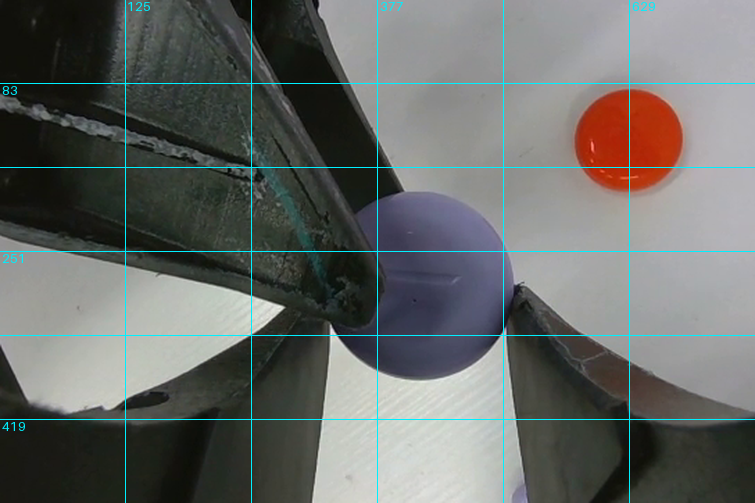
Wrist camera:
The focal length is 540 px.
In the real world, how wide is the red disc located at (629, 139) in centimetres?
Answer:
5.0
